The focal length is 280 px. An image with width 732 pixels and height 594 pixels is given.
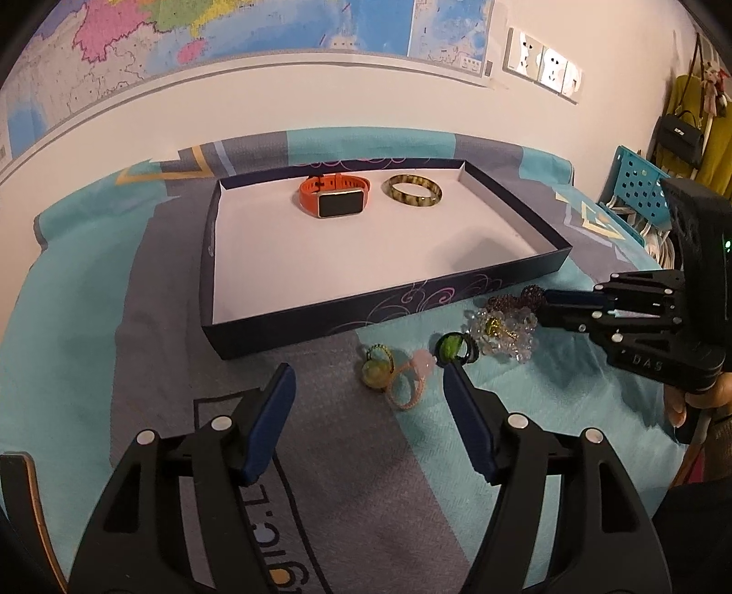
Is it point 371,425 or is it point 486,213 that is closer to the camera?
point 371,425

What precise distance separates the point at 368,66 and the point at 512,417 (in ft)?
1.30

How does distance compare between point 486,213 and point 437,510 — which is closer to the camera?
point 437,510

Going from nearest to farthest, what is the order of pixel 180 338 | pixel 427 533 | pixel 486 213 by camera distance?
pixel 427 533, pixel 180 338, pixel 486 213

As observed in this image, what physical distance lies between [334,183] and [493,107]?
33.2 centimetres

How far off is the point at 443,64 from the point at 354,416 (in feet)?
1.45

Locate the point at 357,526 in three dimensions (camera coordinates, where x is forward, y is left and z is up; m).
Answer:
(0.094, 0.005, -0.104)

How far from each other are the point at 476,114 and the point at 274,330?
1.486 ft

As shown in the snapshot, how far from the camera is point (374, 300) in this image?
0.15 metres

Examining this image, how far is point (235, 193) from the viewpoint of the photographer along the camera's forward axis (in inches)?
9.68

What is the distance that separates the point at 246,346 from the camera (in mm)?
141

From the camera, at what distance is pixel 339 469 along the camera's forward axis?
4.47 inches

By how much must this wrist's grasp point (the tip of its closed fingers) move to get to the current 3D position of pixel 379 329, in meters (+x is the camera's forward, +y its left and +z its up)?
(0.040, -0.007, 0.013)

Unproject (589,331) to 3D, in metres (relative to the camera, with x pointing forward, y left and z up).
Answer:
(0.142, -0.145, -0.024)

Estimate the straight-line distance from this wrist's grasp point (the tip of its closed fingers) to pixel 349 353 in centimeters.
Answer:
3.0

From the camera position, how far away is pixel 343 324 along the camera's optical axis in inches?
6.30

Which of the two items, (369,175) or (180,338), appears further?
(369,175)

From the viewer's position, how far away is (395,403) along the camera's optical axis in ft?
0.46

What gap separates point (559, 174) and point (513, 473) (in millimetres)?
667

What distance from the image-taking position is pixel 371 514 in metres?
0.10

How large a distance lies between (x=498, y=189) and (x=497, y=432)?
293mm

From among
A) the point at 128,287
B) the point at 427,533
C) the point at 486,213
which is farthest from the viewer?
the point at 486,213

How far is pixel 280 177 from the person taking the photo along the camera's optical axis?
259 mm

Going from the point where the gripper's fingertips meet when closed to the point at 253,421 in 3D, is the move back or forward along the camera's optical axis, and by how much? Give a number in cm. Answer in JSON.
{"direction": "back", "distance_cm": 5.6}

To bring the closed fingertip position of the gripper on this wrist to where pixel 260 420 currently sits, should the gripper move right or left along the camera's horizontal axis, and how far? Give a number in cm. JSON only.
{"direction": "left", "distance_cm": 3.3}

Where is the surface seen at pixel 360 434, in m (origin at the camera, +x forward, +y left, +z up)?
(0.127, 0.004, -0.069)

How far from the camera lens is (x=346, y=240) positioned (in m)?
0.23
